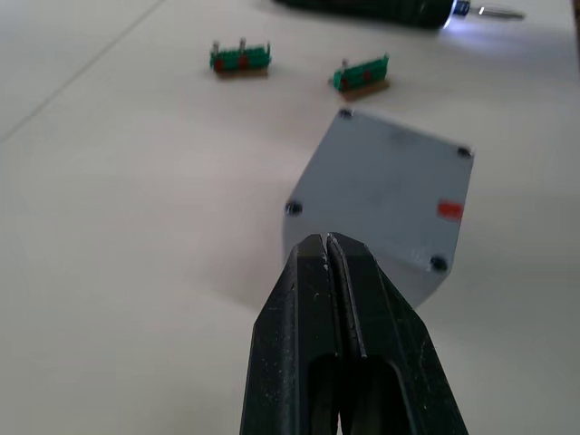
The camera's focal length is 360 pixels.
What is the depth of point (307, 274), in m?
0.071
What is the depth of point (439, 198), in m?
0.152
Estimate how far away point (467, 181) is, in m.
0.159
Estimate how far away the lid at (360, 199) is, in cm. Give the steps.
True size: about 7.0 cm
Endpoints: (299, 179), (458, 232)
Apparent size = sqrt((458 - 299)^2 + (232 - 179)^2) = 168 px
Depth = focal length * true size / apparent size = 360 * 7.0 / 168 = 15.0 cm
